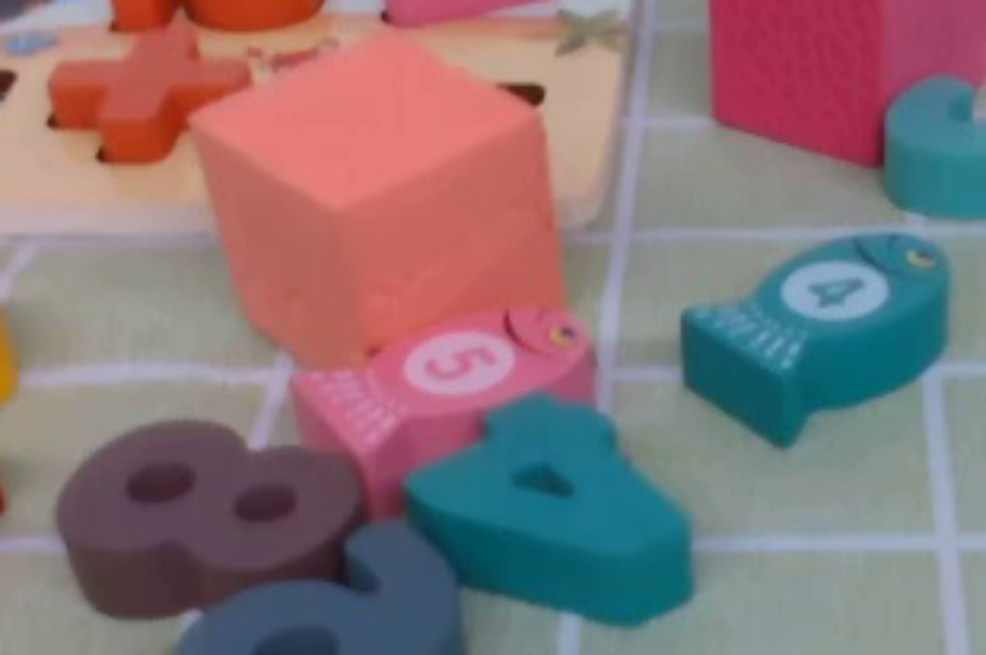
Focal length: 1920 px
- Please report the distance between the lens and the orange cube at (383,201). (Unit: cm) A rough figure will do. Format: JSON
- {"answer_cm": 26}
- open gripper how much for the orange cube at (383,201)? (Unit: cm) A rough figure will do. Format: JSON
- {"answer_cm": 5}
